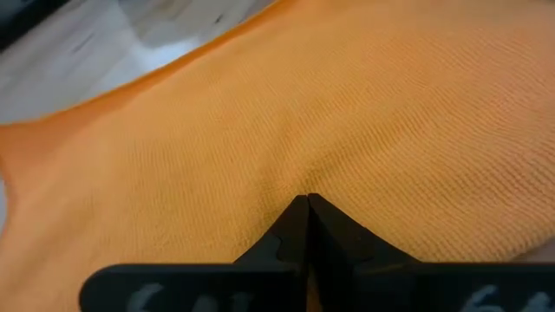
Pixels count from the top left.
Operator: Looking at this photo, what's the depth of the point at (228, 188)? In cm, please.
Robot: 11.7
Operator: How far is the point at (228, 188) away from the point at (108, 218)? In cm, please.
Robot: 5.8
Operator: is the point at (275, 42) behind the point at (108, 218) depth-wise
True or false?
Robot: true
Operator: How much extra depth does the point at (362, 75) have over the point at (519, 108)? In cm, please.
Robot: 3.0
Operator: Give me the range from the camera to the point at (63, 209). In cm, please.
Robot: 13.3
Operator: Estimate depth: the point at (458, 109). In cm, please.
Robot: 10.7
